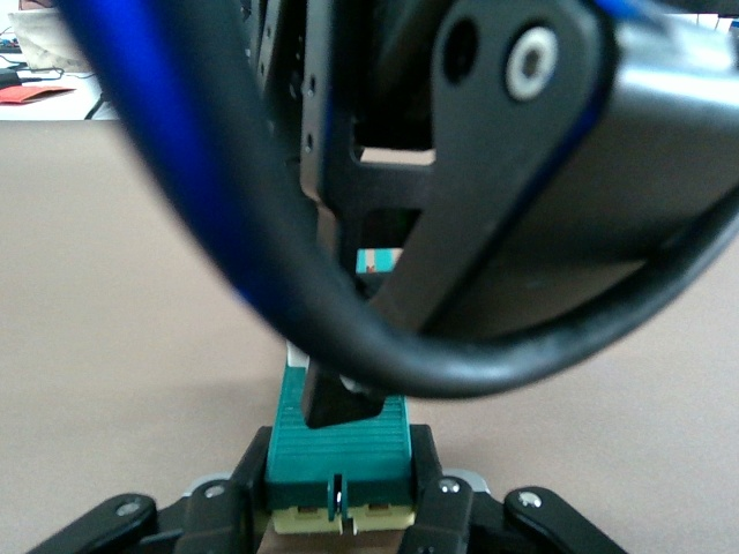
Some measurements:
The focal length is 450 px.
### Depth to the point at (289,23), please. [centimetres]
10.4 cm

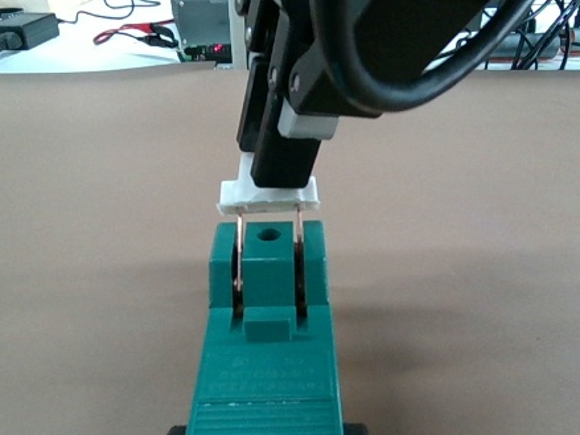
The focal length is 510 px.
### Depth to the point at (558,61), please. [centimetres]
62.8 cm

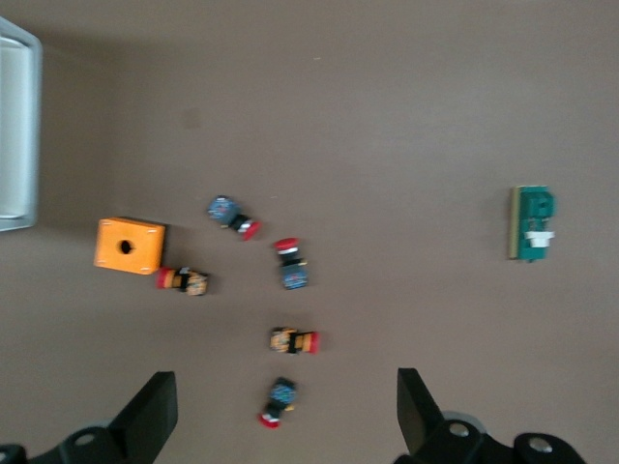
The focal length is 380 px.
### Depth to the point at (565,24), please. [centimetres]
58.1 cm

